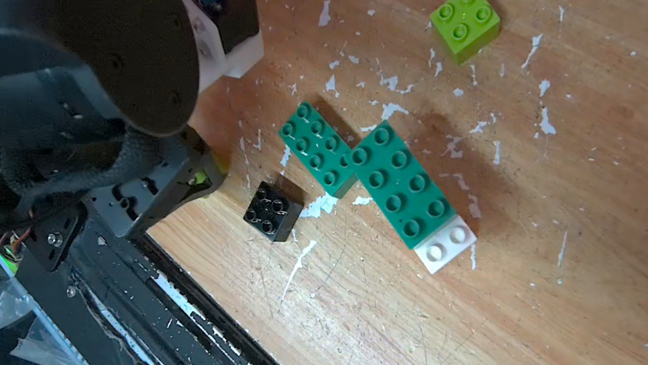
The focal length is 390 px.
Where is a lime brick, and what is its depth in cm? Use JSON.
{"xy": [467, 20], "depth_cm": 24.4}
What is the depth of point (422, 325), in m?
0.259
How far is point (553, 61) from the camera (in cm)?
24.2
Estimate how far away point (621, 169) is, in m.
0.225
